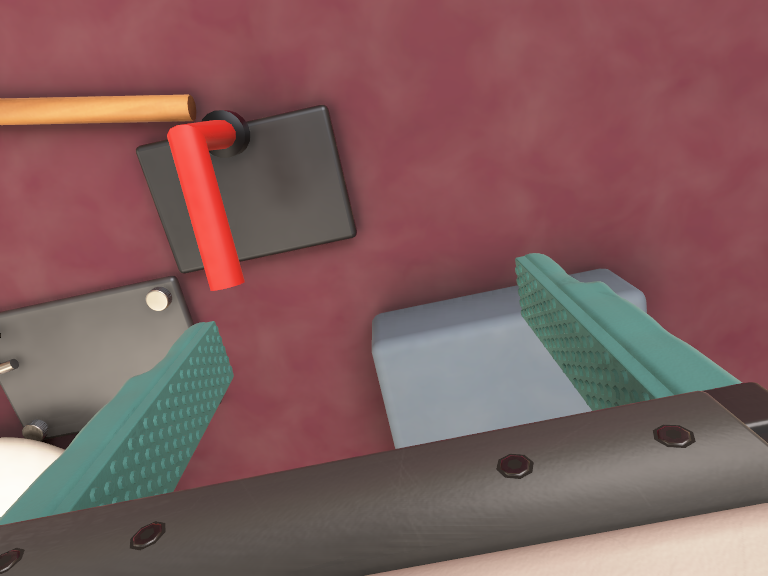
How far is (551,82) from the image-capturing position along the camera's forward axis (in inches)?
12.87

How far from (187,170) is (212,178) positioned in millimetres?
12

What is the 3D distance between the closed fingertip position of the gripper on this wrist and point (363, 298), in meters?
0.19

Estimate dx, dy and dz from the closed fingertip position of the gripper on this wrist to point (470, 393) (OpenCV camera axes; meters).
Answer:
(0.063, 0.059, 0.148)

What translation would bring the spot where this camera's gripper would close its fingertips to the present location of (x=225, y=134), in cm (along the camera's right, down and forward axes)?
(-8.4, -9.8, 9.7)

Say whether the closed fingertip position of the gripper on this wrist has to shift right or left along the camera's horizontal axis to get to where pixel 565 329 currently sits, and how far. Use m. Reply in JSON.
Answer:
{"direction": "right", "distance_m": 0.054}

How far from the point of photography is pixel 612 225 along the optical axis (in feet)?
1.18

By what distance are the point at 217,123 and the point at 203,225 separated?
7.0 cm

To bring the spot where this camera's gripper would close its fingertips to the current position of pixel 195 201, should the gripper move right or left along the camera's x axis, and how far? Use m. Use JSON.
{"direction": "left", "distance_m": 0.088}

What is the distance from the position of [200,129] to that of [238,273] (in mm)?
73

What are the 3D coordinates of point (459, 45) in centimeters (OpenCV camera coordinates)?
(4.8, -15.5, 31.9)

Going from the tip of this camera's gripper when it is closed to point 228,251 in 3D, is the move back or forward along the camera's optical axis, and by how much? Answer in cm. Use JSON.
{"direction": "forward", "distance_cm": 6.8}

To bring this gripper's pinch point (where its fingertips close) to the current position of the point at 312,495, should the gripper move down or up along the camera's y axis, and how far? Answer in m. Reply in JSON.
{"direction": "down", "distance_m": 0.017}

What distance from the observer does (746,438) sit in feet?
0.20

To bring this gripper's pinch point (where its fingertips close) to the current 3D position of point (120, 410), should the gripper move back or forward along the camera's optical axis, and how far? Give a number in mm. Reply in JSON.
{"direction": "back", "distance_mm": 57}

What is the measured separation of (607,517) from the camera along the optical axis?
0.06 m

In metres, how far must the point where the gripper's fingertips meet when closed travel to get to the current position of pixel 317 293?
0.19

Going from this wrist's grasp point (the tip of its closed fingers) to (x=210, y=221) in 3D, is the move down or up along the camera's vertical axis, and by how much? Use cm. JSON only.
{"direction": "up", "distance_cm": 4.4}

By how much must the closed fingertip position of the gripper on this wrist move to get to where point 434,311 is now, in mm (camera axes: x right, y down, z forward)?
(41, 5, 167)

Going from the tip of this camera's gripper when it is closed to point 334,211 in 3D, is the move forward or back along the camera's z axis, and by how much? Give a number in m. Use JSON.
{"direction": "forward", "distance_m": 0.155}
